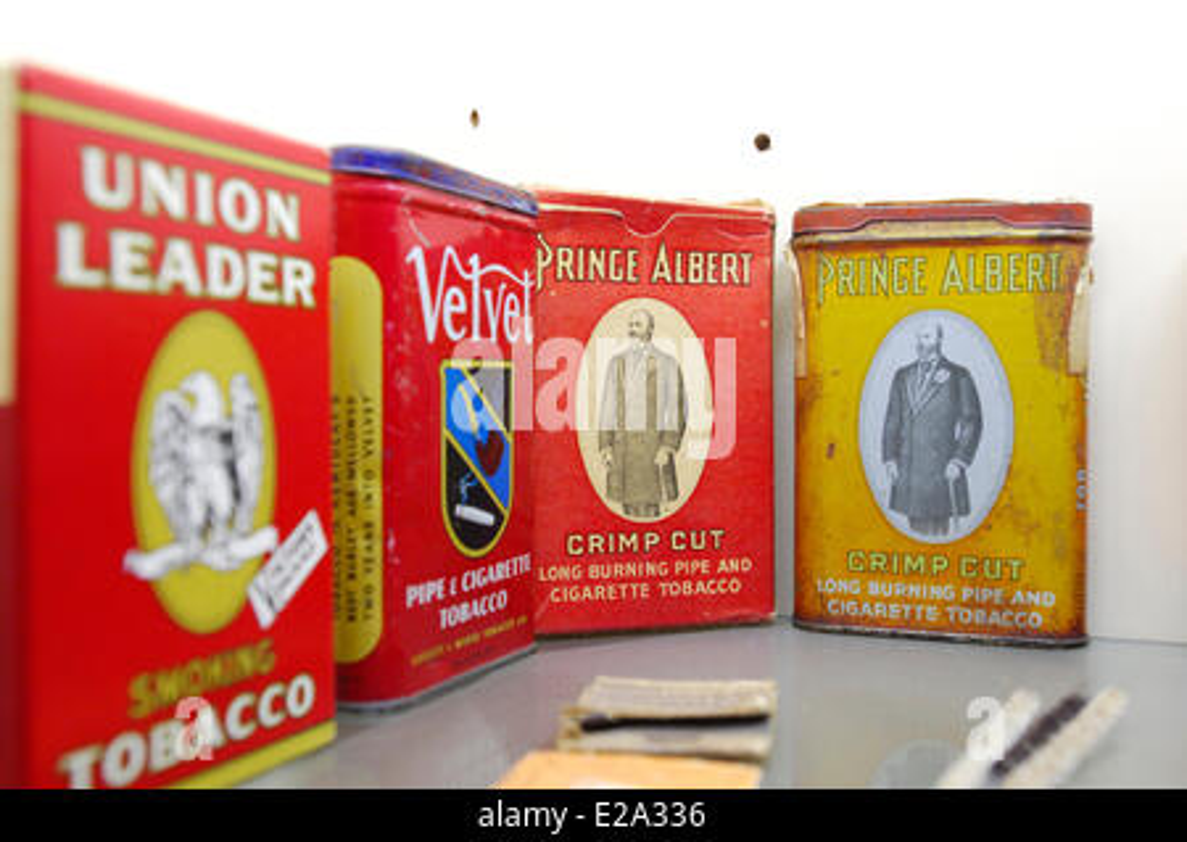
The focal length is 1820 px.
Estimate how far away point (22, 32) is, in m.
0.482
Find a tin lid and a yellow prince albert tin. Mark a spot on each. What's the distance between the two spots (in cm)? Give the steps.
Tin lid: at (943, 215), depth: about 47.0 cm
Yellow prince albert tin: at (940, 418), depth: about 47.0 cm
Difference across the image: about 5.2 cm
Depth difference = 47.0 - 47.0 = 0.0 cm
Straight-line distance = sqrt(difference across the image^2 + depth difference^2) = sqrt(5.2^2 + 0.0^2) = 5.2 cm
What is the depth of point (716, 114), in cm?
51.0
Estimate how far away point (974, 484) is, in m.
0.468
